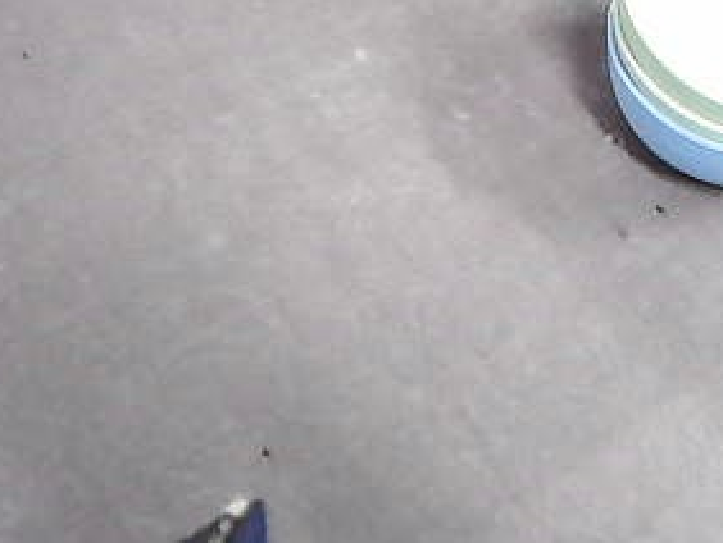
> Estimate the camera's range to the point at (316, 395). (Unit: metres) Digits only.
0.491
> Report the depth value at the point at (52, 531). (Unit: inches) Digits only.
18.1
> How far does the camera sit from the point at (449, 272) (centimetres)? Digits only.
52.6
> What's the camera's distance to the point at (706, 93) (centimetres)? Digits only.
50.0
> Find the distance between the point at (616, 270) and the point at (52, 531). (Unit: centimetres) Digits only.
26.1
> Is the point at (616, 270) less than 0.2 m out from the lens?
no
